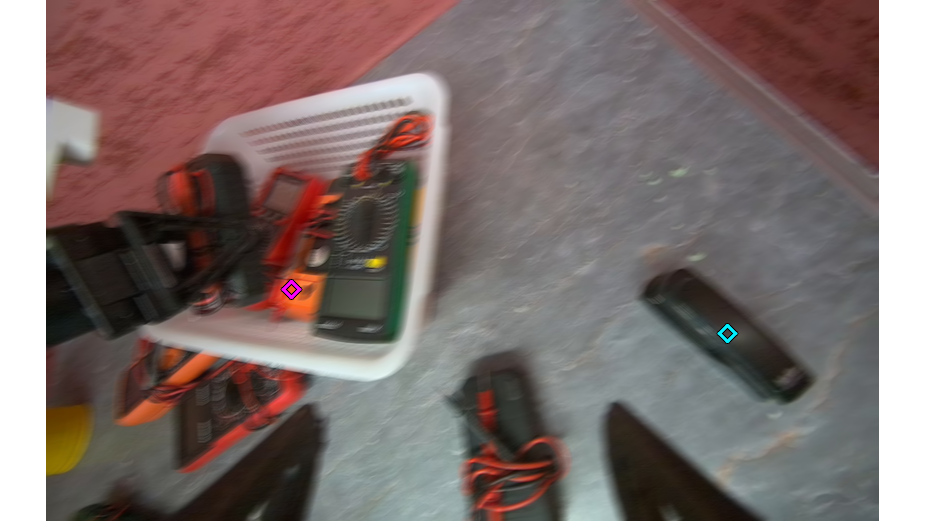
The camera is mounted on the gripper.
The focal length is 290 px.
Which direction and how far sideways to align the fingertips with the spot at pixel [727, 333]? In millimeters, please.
Around 187 millimetres right.
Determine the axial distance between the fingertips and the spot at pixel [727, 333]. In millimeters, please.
98 millimetres in the pointing direction.
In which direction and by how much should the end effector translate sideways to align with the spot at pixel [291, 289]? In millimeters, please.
Roughly 189 millimetres left for the spot at pixel [291, 289].
